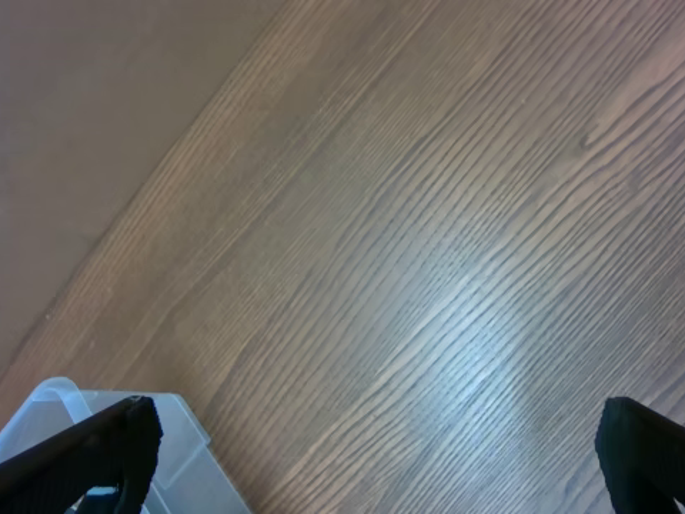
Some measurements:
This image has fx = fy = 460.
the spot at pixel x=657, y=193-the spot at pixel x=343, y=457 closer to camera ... spot at pixel x=657, y=193
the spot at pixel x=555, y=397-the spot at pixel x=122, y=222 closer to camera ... spot at pixel x=555, y=397
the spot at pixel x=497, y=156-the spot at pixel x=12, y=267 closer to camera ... spot at pixel x=497, y=156
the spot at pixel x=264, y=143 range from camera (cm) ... 52.2
